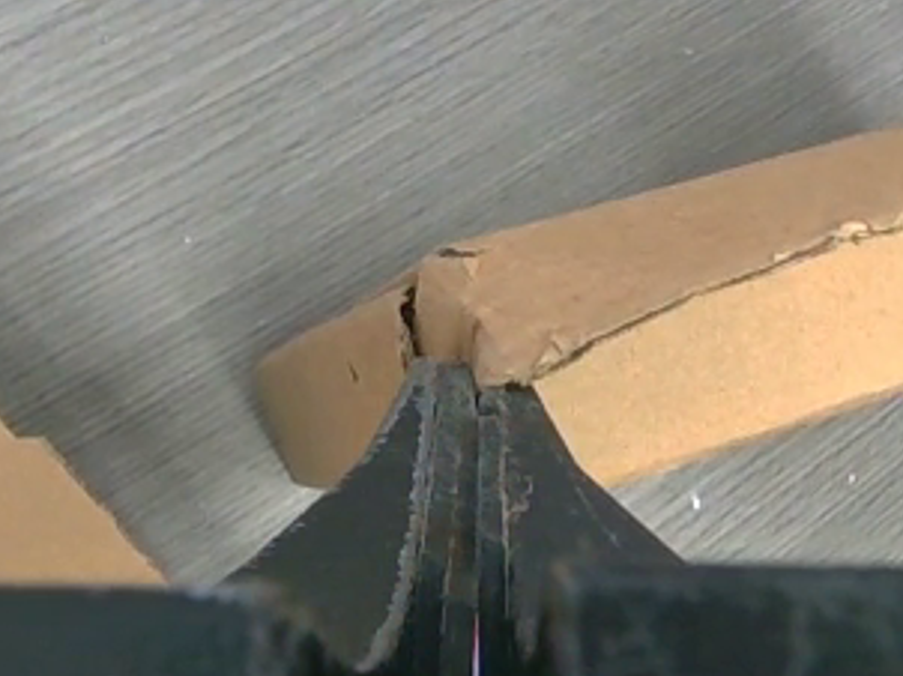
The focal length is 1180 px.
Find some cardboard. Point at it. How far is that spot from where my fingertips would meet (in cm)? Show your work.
Where the fingertips would meet: at (472, 398), depth ≈ 14.9 cm
Cardboard: at (686, 321), depth ≈ 16.8 cm
Ahead = object depth - fingertip depth = 16.8 - 14.9 = 1.9 cm
Right of the fingertips ≈ 3.0 cm
Down from the fingertips ≈ -0.9 cm
Total distance = √(ahead² + right² + down²) = √(1.9² + 3.0² + (-0.9)²) = 3.7 cm
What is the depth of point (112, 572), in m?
0.225
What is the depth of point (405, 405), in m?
0.127
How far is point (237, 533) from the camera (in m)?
0.269
